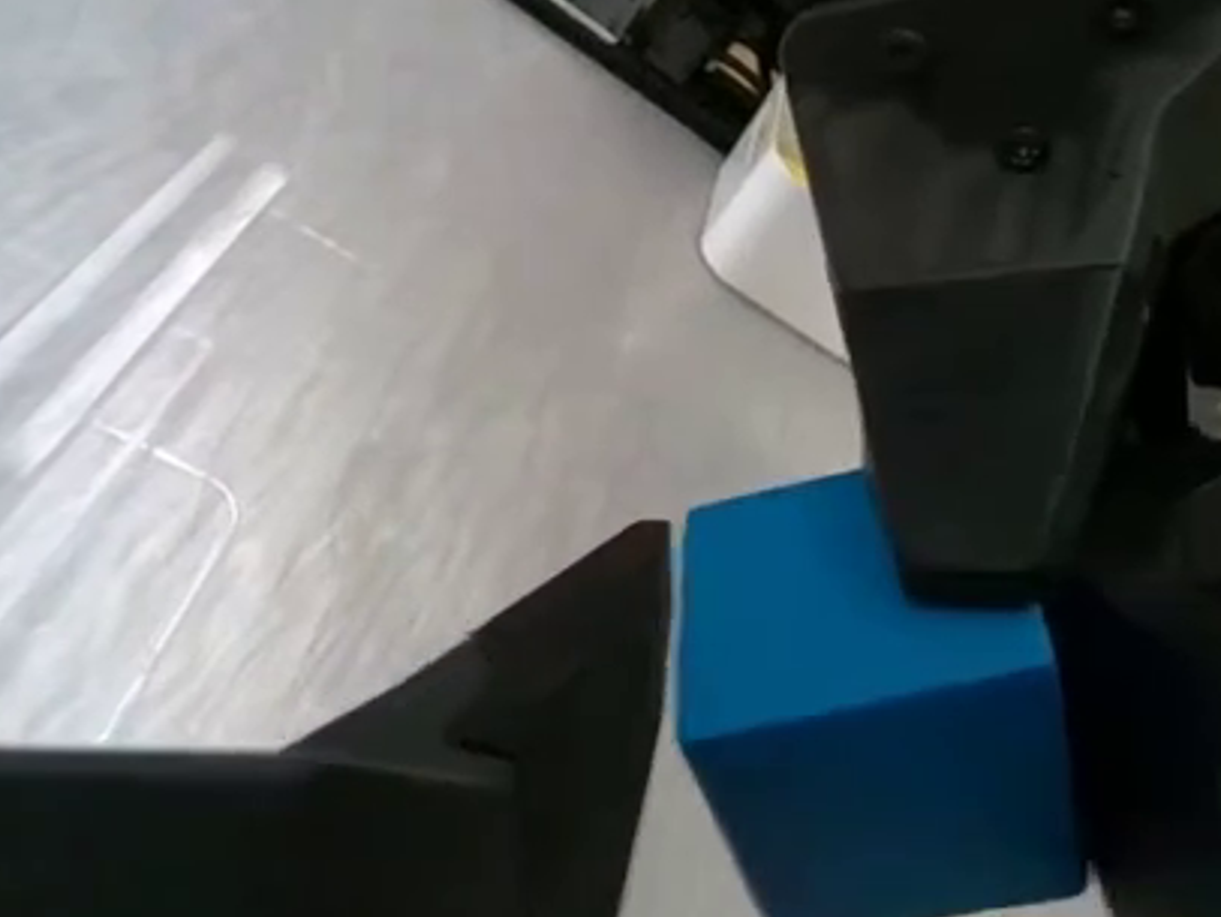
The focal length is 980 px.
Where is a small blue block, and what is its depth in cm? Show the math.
Pixel: (870, 677)
Opposite edges: (678, 734), (1057, 667)
Apparent size = √((1057 − 678)² + (734 − 667)²) = 385 px
True size ≈ 3.0 cm
Distance = focal length × true size ÷ apparent size = 980 × 3.0 ÷ 385 = 7.6 cm
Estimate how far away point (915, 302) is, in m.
0.095
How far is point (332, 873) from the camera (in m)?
0.039
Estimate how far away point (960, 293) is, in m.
0.094
